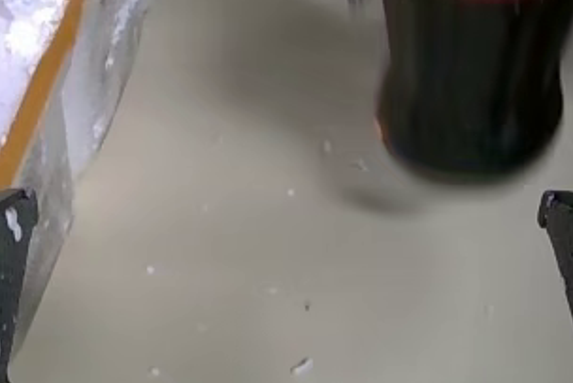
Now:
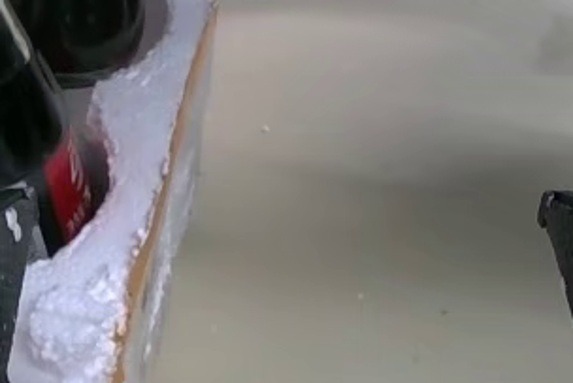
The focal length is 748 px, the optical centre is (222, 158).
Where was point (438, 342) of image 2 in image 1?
hidden
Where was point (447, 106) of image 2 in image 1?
out of view
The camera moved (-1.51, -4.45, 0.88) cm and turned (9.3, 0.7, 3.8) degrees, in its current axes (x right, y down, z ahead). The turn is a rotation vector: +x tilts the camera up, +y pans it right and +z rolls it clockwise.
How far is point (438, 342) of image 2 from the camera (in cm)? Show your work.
In image 1: hidden, so can't triangulate
Depth by eye ≈ 26.0 cm
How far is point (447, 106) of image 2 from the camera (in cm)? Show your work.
In image 1: out of view, so can't triangulate
Depth by eye ≈ 34.4 cm
